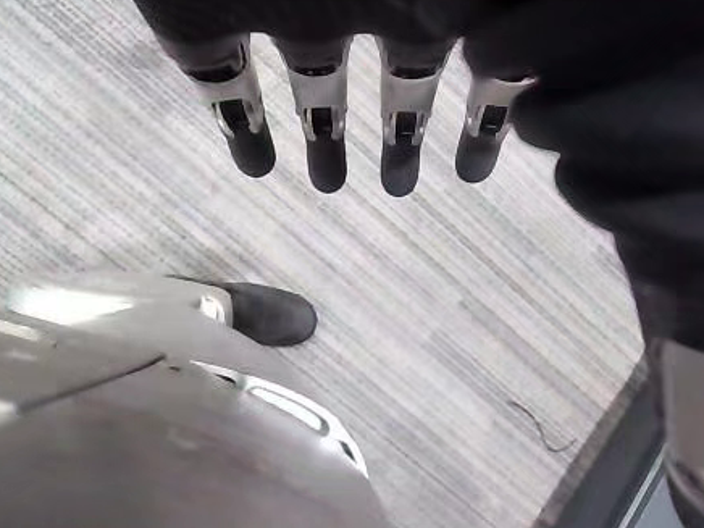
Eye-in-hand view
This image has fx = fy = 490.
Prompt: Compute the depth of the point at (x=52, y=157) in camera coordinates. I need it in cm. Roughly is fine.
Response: Somewhere near 54 cm.

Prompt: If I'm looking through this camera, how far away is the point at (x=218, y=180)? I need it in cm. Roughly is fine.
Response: It's about 57 cm away.

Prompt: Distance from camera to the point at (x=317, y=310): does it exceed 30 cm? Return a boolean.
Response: True

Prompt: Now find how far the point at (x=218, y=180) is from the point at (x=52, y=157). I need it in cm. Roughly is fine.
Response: They're about 17 cm apart.

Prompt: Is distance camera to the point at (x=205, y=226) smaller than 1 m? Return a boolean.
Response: True

